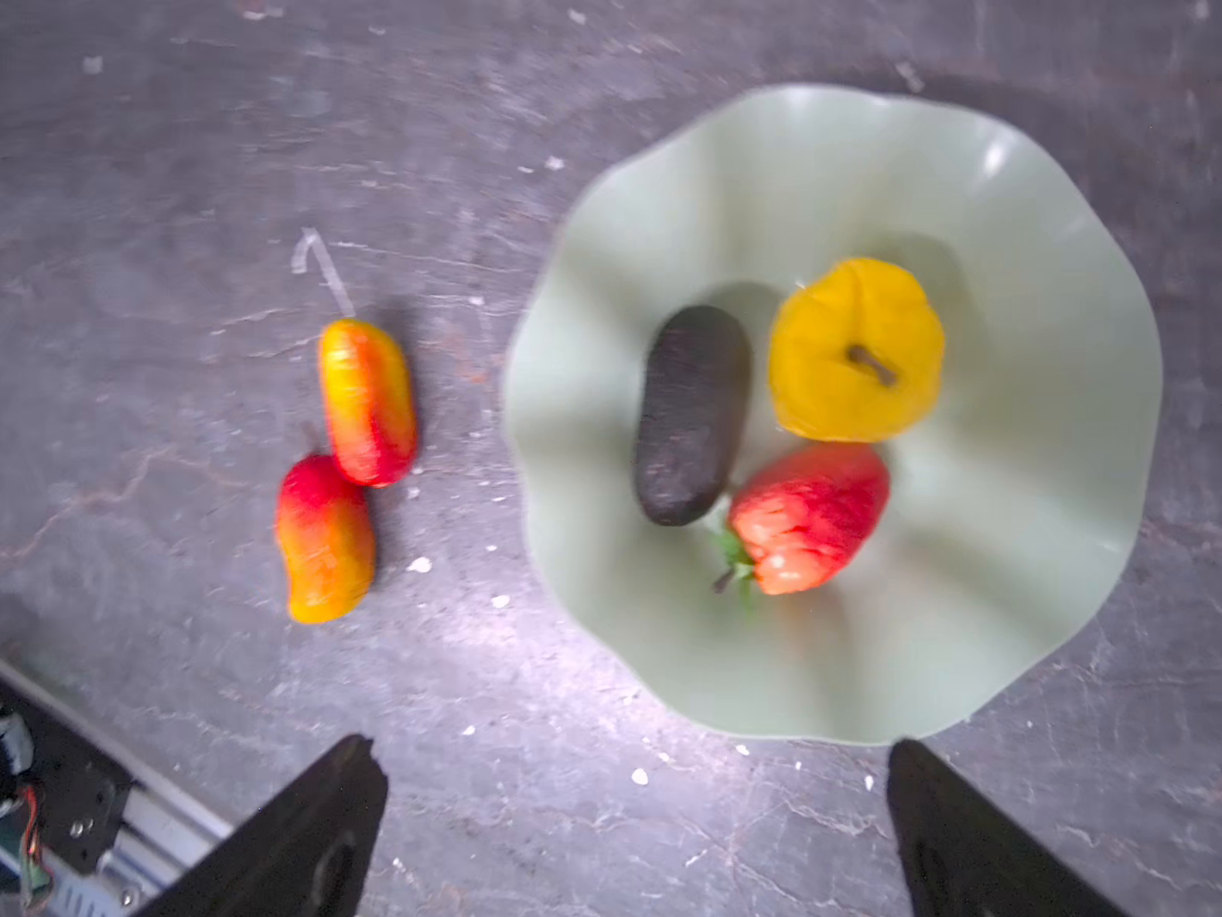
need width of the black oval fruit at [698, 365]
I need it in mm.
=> Around 43 millimeters.
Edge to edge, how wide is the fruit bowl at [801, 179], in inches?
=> Around 9.0 inches.
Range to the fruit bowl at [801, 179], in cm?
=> Around 20.5 centimeters.
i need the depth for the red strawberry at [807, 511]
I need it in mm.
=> Around 209 millimeters.
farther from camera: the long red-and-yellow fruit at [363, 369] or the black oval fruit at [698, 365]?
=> The long red-and-yellow fruit.
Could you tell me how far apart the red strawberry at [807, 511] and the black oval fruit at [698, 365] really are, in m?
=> Around 0.071 meters.
